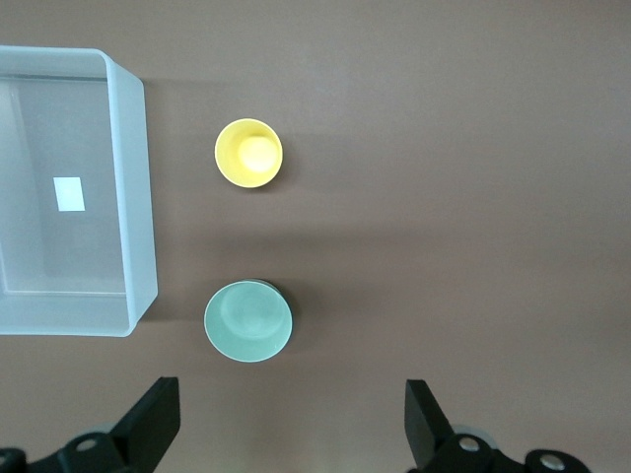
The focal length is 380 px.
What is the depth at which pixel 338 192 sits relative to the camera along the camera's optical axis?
0.528 m

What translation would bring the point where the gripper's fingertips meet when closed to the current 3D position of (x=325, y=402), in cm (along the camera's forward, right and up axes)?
(44.1, 2.2, -19.5)

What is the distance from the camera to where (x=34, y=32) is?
0.474 meters

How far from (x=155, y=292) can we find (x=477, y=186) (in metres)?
0.479

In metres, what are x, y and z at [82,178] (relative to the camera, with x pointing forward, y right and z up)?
(0.516, -0.321, 0.084)

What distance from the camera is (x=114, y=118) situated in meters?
0.409

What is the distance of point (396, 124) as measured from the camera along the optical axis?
50.9 cm

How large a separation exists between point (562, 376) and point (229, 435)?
0.543m

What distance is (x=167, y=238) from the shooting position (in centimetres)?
53.9

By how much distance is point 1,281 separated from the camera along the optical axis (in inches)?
21.31

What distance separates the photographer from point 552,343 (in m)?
0.589

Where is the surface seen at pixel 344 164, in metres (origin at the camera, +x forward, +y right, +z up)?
(0.520, 0.035, 0.104)

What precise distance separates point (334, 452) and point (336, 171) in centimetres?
45.7

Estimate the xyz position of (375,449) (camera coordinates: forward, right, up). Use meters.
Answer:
(0.628, 0.093, -0.346)

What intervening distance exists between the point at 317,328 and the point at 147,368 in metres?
0.271

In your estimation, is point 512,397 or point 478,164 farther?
point 512,397

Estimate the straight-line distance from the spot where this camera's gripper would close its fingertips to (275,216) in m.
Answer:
0.386

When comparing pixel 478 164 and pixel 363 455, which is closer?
pixel 478 164

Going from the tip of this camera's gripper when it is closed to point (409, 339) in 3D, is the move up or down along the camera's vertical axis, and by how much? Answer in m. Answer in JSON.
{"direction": "down", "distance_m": 0.088}

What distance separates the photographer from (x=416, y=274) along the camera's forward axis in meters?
0.558

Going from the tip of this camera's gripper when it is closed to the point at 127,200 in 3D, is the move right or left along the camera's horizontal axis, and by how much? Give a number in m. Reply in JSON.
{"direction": "left", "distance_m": 0.212}

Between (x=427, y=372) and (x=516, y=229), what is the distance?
0.256 m

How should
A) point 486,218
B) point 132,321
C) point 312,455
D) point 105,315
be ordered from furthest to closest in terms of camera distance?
point 312,455 → point 486,218 → point 105,315 → point 132,321

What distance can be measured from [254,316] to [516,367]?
0.416 m

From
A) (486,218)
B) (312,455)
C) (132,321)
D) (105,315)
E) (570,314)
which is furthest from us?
(312,455)

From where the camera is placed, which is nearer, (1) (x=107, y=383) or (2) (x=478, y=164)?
(2) (x=478, y=164)

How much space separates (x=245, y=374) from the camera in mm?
591
